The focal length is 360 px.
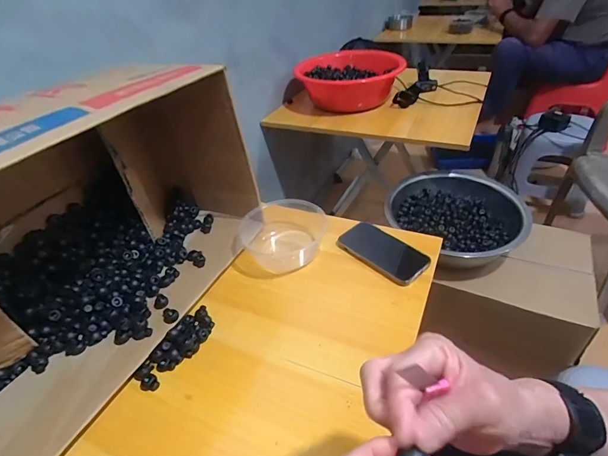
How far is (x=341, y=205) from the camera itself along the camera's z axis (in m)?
1.474

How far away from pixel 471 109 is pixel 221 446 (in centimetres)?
102.5

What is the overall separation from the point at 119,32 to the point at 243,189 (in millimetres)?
380

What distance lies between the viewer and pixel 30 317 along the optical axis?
493 mm

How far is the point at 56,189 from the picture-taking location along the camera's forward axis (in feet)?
1.885

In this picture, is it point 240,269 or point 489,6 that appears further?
point 489,6

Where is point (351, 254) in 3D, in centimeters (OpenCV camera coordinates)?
(8.0, 4.4, 59.4)

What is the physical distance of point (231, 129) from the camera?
1.878ft

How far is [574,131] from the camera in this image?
49.21 inches

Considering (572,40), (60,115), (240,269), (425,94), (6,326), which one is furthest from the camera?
(572,40)

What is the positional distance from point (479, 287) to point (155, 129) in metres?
0.711

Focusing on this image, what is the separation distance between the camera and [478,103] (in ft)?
3.321

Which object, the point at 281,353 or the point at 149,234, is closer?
the point at 281,353

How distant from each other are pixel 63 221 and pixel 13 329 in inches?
6.58

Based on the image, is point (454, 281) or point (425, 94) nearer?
point (454, 281)

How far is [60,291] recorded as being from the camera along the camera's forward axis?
1.668ft

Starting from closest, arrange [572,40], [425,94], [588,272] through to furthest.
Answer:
[588,272] → [425,94] → [572,40]

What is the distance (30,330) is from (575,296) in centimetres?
95.3

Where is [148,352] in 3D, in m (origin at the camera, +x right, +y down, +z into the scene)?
(-0.198, 0.160, 0.479)

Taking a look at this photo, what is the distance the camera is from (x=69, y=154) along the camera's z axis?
0.588 metres

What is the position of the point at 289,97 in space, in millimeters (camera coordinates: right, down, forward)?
(-43, -423, 1178)

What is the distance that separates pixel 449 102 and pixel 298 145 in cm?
67.7

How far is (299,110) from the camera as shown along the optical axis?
3.735 ft
